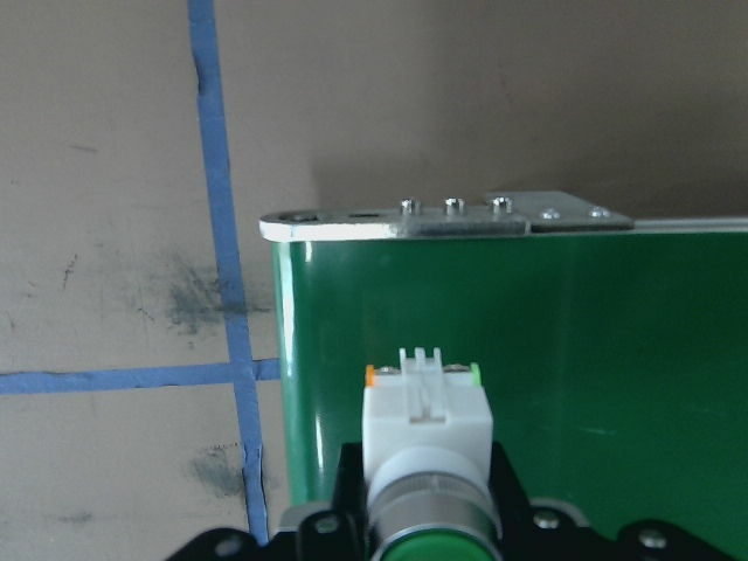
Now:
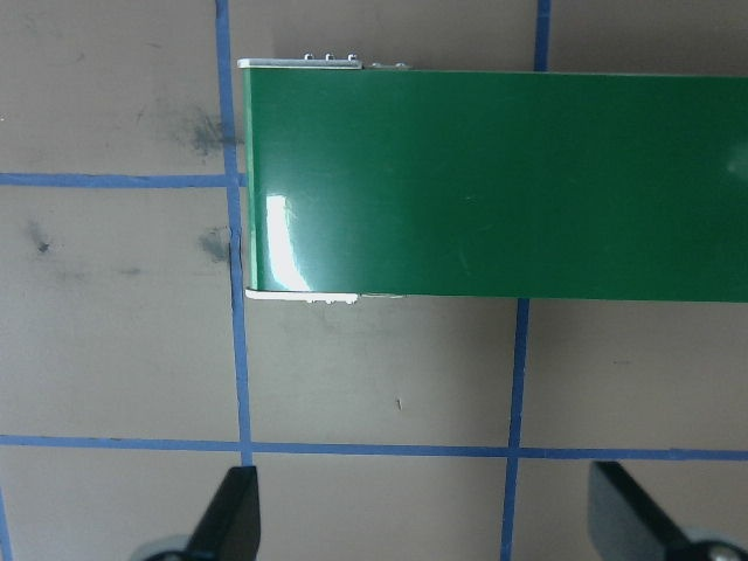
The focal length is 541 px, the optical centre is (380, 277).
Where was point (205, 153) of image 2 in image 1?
[192, 331]
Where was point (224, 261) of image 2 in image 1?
[237, 495]
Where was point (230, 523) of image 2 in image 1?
on the gripper
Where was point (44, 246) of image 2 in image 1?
out of view
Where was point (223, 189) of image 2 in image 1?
[229, 387]
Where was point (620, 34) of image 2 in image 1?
out of view
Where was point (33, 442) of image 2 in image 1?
out of view
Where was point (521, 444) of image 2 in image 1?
out of view
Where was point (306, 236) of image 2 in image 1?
hidden
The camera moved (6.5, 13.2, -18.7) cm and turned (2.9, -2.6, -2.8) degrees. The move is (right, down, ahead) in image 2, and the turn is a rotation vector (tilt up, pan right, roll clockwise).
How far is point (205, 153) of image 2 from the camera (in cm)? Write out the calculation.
In image 1: (192, 331)
Lens distortion: small
With the camera's turn undone = (192, 331) rotated by (-2.9, 2.6, 2.8) degrees = (215, 349)
Shift in y = 349 − 153 = 196 px
Pixels from centre = 349 − 277 = 72 px
Depth = (focal length × move down − pixels from centre × move ahead) / shift = (541 × 13.2 − 72 × (-18.7)) / 196 = (7141.2 − (-1346.4)) / 196 = 8487.6 / 196 = 43.3 cm
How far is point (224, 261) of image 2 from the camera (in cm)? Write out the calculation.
In image 1: (237, 495)
Lens distortion: small
With the camera's turn undone = (237, 495) rotated by (-2.9, 2.6, 2.8) degrees = (249, 518)
Shift in y = 518 − 261 = 257 px
Pixels from centre = 518 − 277 = 241 px
Depth = (focal length × move down − pixels from centre × move ahead) / shift = (541 × 13.2 − 241 × (-18.7)) / 257 = (7141.2 − (-4506.7)) / 257 = 11647.9 / 257 = 45.3 cm
